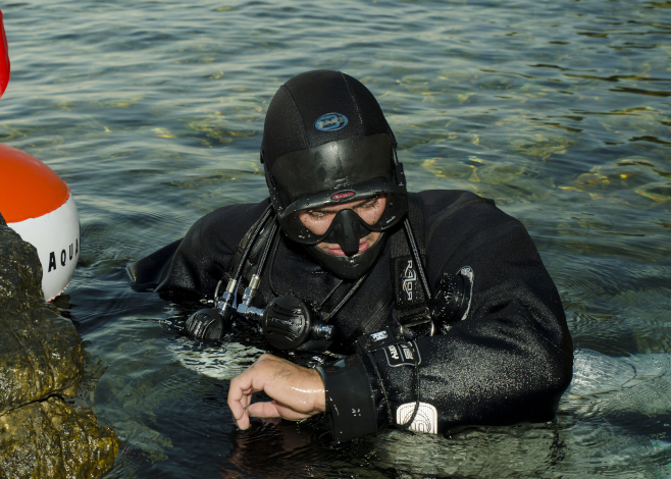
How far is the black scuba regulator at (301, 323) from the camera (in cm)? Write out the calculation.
Opposite edges: (261, 327), (334, 327)
Physical size ≈ 31.8 cm
Apparent size = 334 - 261 = 73 px
Focal length ≈ 700 px
Distance = focal length * physical size / apparent size = 700 * 31.8 / 73 = 304.9 cm
